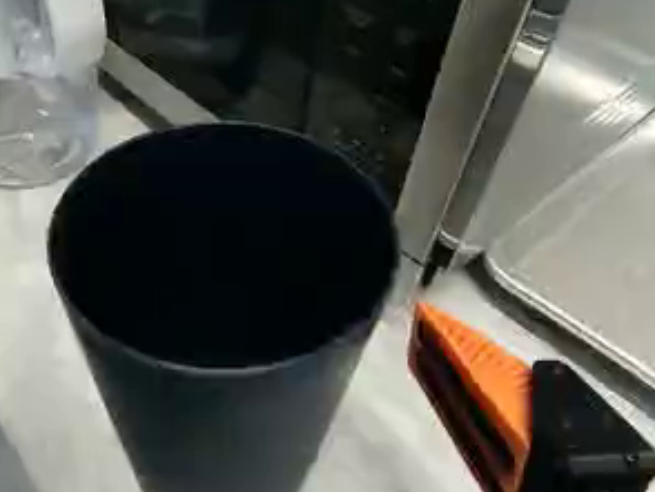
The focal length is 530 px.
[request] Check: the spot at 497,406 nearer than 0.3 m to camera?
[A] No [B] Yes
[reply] [B]
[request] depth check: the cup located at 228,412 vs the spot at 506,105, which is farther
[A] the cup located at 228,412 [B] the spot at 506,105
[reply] [B]
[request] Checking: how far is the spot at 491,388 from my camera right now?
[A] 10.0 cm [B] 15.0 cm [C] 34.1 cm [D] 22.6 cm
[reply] [B]
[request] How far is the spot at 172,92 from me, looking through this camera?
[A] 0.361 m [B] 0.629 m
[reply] [A]
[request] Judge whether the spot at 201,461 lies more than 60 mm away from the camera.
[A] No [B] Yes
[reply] [B]
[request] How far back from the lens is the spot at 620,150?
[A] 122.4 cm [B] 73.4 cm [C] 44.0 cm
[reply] [C]
